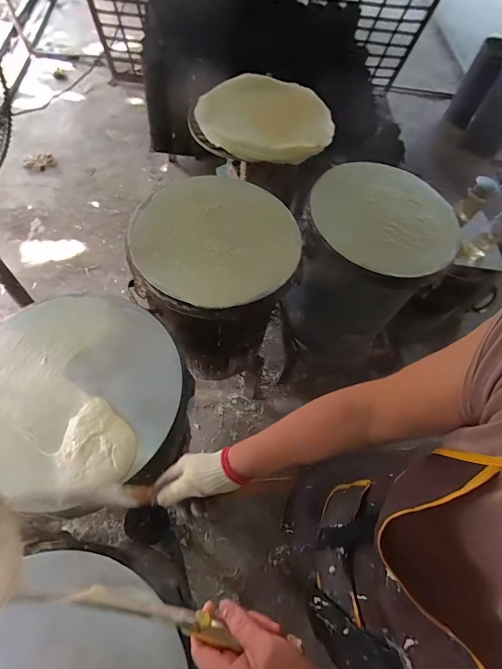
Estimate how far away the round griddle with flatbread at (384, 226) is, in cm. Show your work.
Opposite edges: (311, 219), (457, 219)
Physical span ≈ 38.2 cm
Apparent span = 457 − 311 = 146 px
Focal length ≈ 350 px
Depth = focal length × physical span / apparent span = 350 × 38.2 / 146 = 91.6 cm
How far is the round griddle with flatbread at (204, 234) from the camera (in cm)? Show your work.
Opposite edges: (127, 241), (301, 241)
Physical span ≈ 40.0 cm
Apparent span = 301 − 127 = 174 px
Depth = focal length × physical span / apparent span = 350 × 40.0 / 174 = 80.5 cm
